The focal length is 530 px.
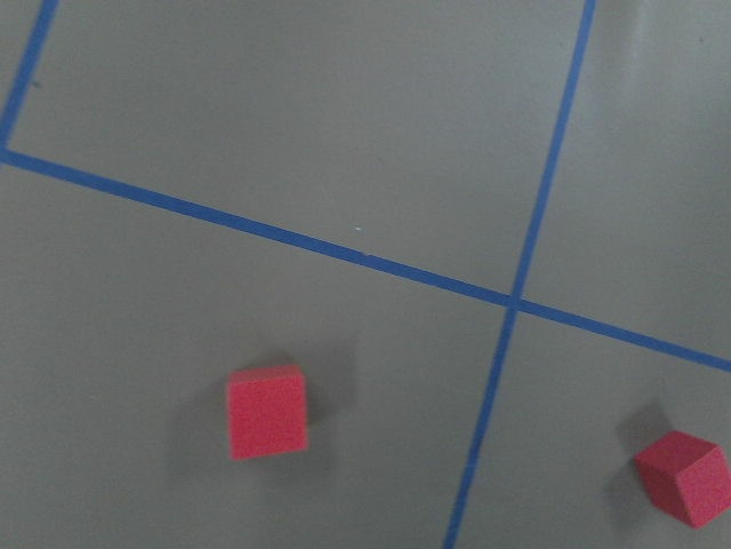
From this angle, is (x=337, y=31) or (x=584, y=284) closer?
(x=337, y=31)

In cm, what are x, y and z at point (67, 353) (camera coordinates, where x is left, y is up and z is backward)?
(17.2, -4.5, -30.6)

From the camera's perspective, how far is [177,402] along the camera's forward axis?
31.8cm

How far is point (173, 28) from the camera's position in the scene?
0.308 metres

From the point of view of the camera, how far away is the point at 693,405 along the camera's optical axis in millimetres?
392

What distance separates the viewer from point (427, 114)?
338mm

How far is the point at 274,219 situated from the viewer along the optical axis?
0.322 metres

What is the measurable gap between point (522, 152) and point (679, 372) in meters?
0.201

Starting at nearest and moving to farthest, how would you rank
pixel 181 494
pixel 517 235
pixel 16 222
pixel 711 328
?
pixel 16 222
pixel 181 494
pixel 517 235
pixel 711 328

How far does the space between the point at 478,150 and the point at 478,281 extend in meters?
0.087

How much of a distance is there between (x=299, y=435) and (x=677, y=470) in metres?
0.258

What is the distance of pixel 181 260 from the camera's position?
1.030ft

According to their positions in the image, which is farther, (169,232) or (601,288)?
(601,288)

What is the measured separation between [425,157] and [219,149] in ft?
0.417

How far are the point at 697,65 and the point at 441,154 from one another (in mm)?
215

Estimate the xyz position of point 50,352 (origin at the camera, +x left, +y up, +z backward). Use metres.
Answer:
(0.181, -0.044, -0.305)

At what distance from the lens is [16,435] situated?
12.02 inches

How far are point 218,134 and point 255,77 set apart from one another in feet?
0.133

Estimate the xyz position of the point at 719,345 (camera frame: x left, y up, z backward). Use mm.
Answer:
(-265, -52, -396)

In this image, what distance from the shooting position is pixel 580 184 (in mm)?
373

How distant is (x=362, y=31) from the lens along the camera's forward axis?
1.074ft

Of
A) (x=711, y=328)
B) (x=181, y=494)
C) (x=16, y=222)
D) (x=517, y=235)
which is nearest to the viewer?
(x=16, y=222)
